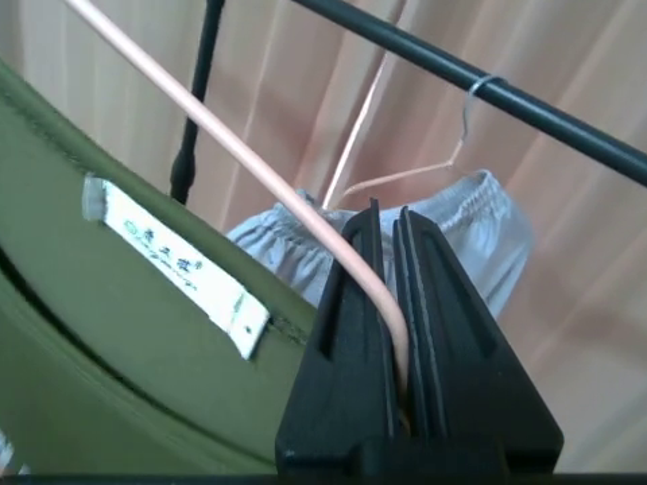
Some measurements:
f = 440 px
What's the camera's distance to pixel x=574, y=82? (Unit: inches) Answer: ~19.3 inches.
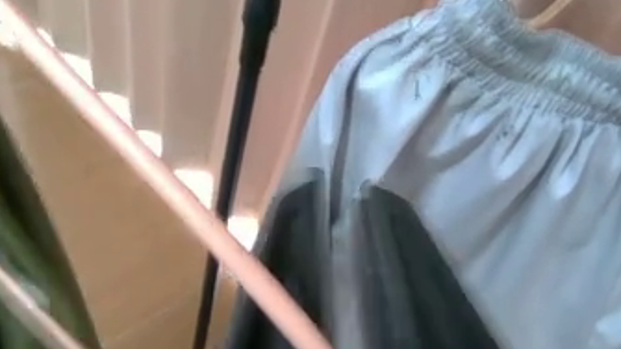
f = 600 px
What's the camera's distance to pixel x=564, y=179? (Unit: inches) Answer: ~14.6 inches.
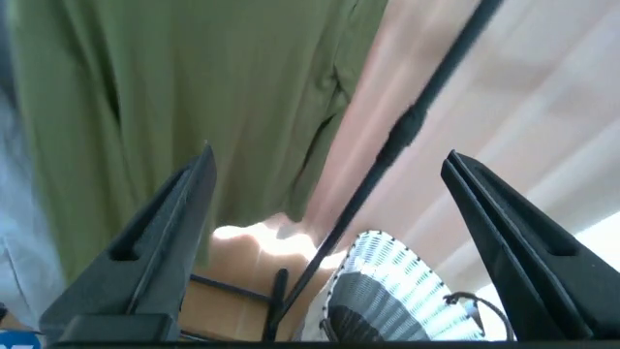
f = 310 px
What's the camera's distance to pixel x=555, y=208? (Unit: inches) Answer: ~31.0 inches.
